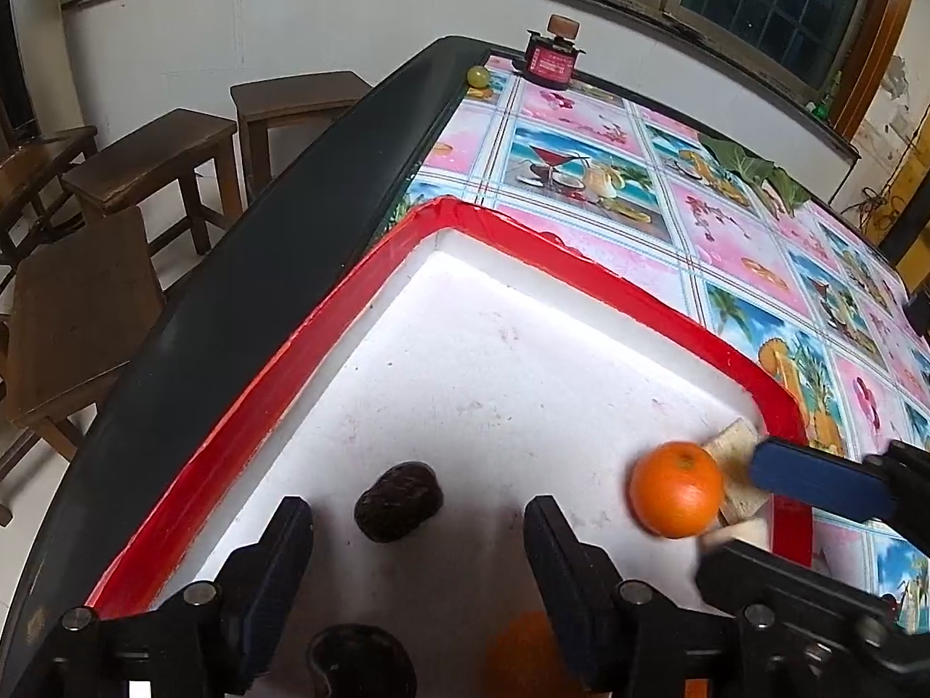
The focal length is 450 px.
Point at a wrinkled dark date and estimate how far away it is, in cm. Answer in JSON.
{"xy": [398, 501], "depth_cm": 12.2}
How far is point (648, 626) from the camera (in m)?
0.062
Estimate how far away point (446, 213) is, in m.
0.184
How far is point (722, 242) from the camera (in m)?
0.280
